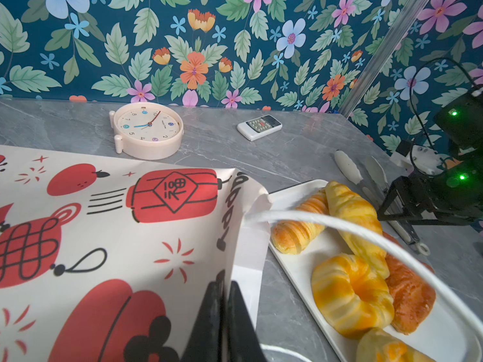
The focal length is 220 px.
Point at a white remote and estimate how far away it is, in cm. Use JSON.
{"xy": [263, 125], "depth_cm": 54.4}
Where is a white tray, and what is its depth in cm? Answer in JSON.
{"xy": [442, 338], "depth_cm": 29.6}
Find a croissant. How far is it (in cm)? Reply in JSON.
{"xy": [293, 234], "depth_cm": 31.4}
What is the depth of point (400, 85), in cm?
66.1
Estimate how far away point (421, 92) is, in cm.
61.9
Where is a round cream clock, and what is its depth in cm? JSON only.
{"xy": [147, 125], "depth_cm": 40.4}
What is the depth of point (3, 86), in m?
0.414
